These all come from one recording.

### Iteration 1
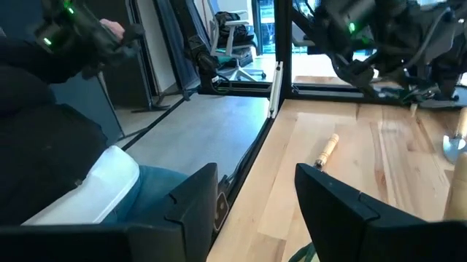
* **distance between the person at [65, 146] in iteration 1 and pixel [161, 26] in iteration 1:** 2.53 meters

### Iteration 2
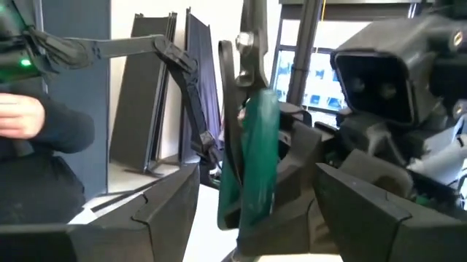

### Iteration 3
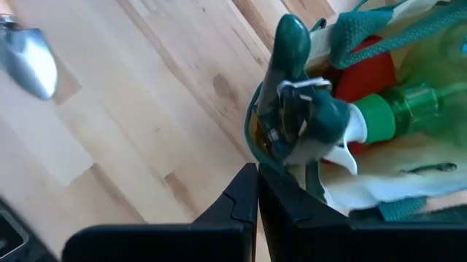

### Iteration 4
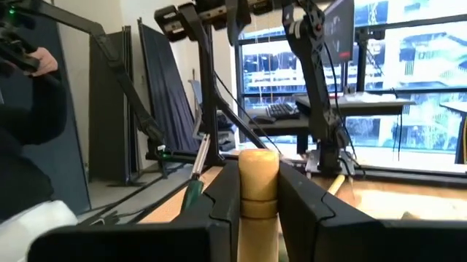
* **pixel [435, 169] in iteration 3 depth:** 0.15 meters
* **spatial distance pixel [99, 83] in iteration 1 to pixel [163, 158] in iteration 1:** 0.85 meters
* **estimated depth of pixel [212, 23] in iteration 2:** 3.29 meters
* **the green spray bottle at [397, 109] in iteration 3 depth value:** 0.14 meters
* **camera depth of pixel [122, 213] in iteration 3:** 0.25 meters
